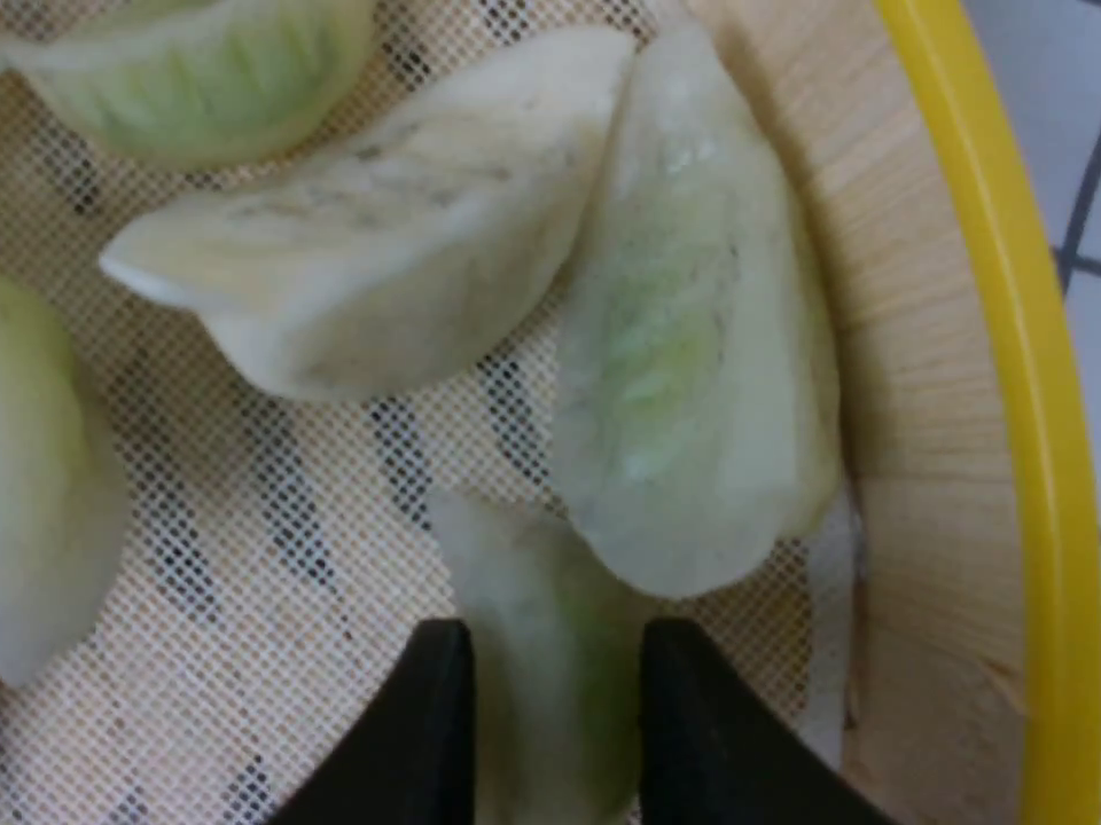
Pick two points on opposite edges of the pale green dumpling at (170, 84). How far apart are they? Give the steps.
Real size ≈ 3.2 cm
Edges: (31, 84), (353, 84)
Size in the image = 353 - 31 = 322 px
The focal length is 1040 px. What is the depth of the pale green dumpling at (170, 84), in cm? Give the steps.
Distance from the camera = focal length · real size / size in the image = 1040 · 3.2 / 322 = 10.3 cm
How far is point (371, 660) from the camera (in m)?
0.122
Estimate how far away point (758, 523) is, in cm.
10.2
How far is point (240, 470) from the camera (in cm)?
12.3
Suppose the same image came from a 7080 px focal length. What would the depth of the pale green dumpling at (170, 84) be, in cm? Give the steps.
Distance from the camera = focal length · real size / size in the image = 7080 · 3.2 / 322 = 70.4 cm
